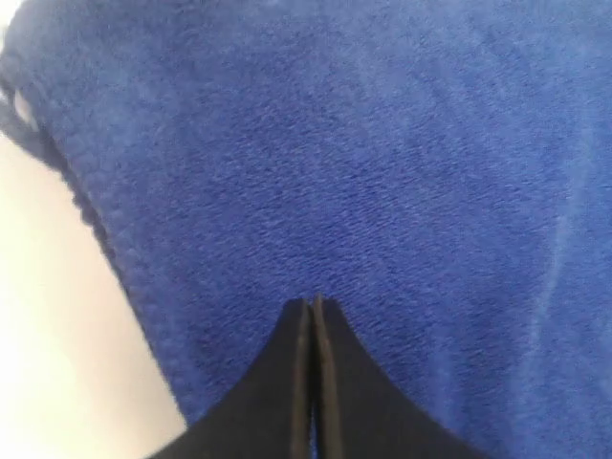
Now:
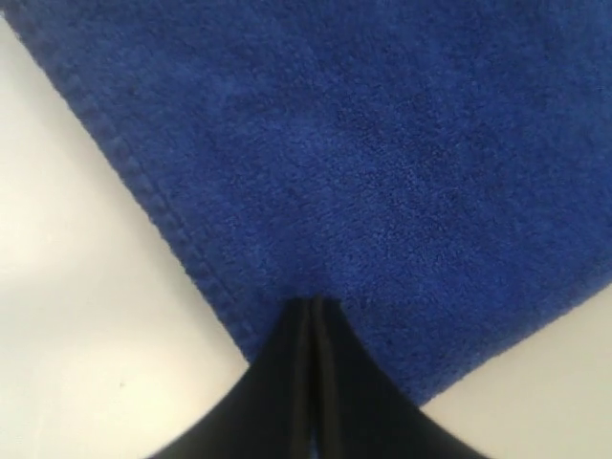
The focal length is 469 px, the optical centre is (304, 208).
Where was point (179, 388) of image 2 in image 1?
out of view
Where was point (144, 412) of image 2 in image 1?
out of view
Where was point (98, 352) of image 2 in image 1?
out of view
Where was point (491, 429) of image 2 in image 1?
out of view
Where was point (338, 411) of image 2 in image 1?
on the gripper
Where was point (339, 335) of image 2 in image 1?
on the gripper
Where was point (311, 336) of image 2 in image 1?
on the gripper
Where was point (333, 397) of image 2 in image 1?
on the gripper
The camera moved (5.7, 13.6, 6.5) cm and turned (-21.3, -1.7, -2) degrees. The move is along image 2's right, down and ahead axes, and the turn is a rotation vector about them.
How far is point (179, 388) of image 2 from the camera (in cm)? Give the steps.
Same point in image 1: out of view, so can't triangulate
Depth by eye ≈ 12.4 cm
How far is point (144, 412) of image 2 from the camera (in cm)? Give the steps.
Same point in image 1: out of view, so can't triangulate
Depth by eye ≈ 12.3 cm
